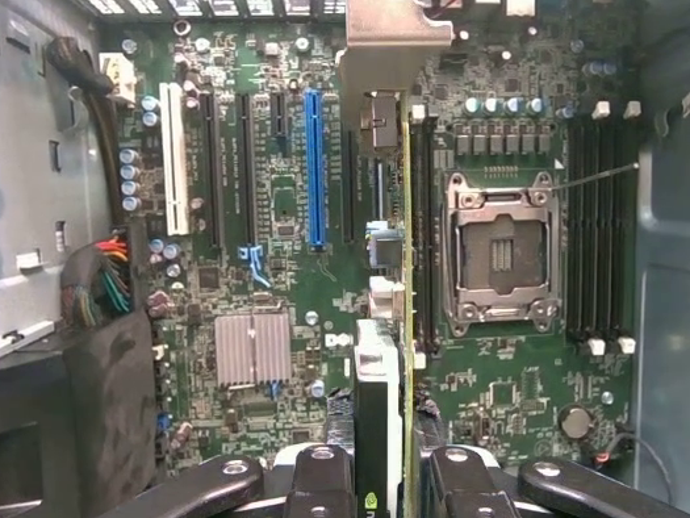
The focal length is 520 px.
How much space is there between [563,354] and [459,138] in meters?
0.16

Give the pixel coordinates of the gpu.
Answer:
(387, 370)

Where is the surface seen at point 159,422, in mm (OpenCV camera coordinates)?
(-113, 100, 317)

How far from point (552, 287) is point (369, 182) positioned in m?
0.14

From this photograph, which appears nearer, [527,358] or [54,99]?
[54,99]

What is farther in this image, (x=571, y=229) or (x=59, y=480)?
(x=571, y=229)

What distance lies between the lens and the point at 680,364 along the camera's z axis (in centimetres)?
29.8

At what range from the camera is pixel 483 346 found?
333 mm

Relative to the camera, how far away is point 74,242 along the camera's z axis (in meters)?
0.26

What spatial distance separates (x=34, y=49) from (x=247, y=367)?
199 mm

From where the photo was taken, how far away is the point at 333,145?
0.31m

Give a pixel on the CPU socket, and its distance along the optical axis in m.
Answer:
(500,251), 0.325 m

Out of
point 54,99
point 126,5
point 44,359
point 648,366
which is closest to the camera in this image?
point 44,359

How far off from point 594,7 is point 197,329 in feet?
1.04

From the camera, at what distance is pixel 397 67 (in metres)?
0.14

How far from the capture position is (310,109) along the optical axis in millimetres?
303

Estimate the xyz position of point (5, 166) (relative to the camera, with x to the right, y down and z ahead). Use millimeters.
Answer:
(-136, -37, 208)

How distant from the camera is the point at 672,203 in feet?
1.00

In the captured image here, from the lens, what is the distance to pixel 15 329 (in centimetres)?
20.8
